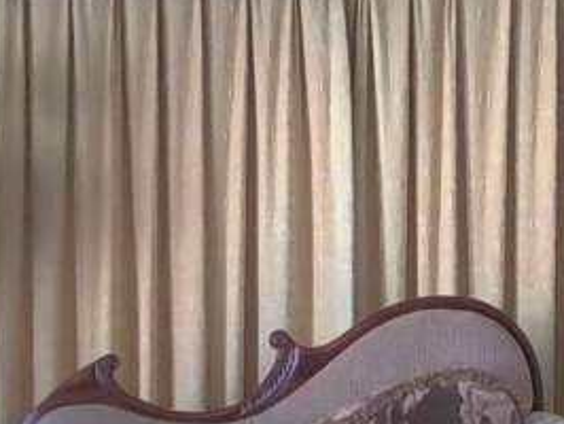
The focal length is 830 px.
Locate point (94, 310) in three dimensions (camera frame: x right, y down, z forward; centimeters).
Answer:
(-73.3, 38.6, 319.7)

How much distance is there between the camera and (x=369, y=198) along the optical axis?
324.2 centimetres

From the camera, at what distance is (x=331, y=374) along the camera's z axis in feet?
8.510

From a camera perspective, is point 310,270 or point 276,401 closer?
point 276,401

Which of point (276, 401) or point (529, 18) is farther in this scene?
point (529, 18)

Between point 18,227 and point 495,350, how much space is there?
1871mm

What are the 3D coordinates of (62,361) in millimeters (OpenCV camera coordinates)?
(-864, 588, 3188)

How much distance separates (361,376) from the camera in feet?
8.355

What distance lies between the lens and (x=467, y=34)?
330.4 cm

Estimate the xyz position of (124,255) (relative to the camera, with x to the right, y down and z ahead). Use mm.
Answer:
(-618, 173, 3235)

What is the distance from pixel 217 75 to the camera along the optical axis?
10.793ft

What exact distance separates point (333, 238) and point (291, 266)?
191mm

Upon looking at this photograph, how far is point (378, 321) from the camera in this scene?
2634 millimetres

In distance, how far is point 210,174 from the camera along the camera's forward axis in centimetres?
325.1

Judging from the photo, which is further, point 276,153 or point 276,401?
point 276,153

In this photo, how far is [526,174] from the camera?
3.228 metres

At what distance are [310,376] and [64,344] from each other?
1116 mm

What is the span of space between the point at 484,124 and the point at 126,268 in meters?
1.476

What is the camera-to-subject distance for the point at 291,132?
3237 millimetres

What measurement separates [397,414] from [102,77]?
1793mm

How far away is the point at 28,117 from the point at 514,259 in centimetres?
195.8
